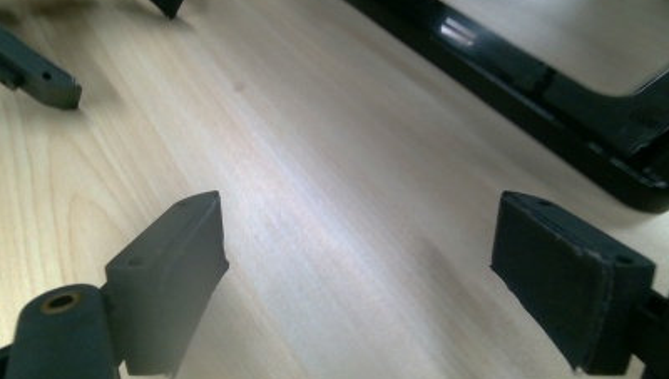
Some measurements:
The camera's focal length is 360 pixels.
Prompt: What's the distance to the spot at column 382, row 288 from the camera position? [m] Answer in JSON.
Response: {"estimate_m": 0.118}

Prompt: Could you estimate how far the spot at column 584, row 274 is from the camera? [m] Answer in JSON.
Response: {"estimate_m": 0.065}

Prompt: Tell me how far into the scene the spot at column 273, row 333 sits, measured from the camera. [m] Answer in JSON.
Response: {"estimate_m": 0.110}

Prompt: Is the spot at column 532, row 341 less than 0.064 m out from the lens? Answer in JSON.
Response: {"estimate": false}

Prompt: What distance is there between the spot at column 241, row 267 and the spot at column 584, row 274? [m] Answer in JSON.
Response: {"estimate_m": 0.095}

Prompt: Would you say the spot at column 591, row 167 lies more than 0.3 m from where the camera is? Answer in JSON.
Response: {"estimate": false}

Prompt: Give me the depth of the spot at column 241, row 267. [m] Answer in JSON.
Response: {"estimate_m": 0.122}

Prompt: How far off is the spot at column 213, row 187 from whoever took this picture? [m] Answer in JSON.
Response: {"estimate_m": 0.140}

